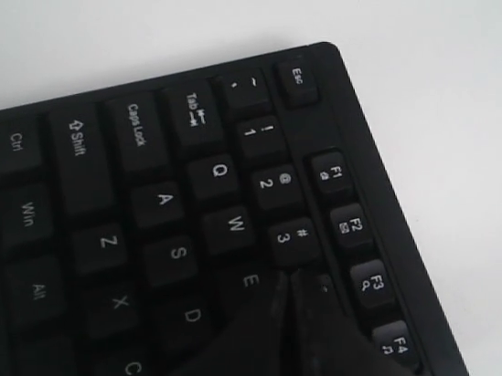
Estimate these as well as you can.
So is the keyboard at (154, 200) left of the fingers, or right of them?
left

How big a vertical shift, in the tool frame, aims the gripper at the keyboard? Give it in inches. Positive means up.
0.9

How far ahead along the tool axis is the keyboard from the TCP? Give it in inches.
1.3

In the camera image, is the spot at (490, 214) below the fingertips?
no

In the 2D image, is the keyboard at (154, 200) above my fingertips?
yes

